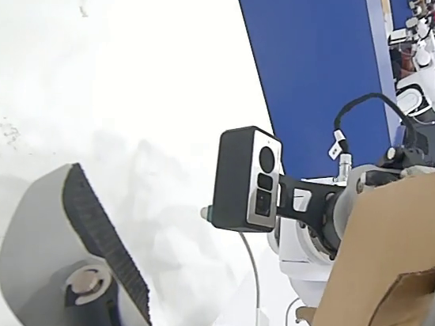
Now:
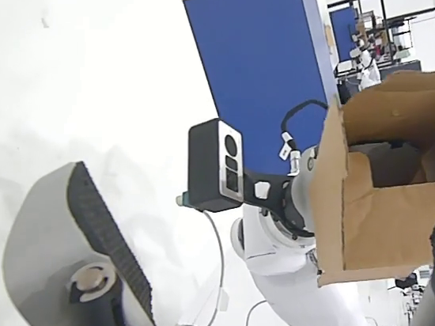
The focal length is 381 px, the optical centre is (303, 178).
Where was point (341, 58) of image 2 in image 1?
[395, 26]
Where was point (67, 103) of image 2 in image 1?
[105, 97]
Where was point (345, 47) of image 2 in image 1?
[401, 14]
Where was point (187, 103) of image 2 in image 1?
[231, 87]
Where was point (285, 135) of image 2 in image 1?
[338, 134]
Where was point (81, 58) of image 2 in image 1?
[120, 47]
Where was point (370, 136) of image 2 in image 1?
moved
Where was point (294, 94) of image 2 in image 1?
[344, 71]
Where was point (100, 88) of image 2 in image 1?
[140, 78]
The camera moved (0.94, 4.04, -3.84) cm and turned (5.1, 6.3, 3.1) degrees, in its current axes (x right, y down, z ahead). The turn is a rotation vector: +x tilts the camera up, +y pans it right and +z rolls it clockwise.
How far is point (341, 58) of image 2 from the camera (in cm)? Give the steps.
In image 1: (395, 26)
Lens distortion: small
Without the rotation = (395, 26) rotated by (-5.1, -6.3, -3.1) degrees = (343, 63)
Disparity in y = 63 - 58 = 5 px, too small to triangulate
Estimated depth ~ 289.4 cm
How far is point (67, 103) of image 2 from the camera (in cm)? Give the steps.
In image 1: (105, 97)
Lens distortion: too large to triangulate
Estimated depth ~ 36.8 cm
